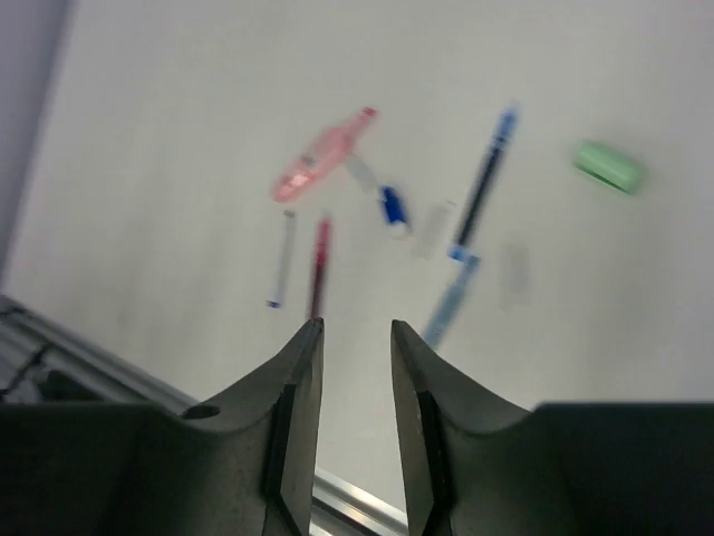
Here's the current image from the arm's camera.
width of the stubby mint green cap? 0.8 inches
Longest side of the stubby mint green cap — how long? 1.7 inches
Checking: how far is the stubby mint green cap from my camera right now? 10.7 inches
